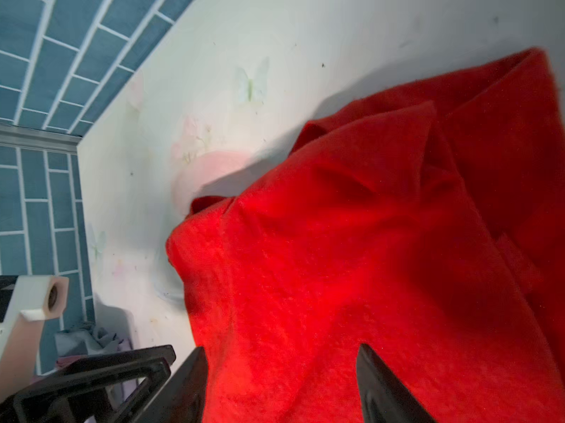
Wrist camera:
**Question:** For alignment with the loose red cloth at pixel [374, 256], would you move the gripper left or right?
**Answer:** right

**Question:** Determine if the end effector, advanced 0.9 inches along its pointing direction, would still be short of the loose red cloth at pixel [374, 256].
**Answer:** yes

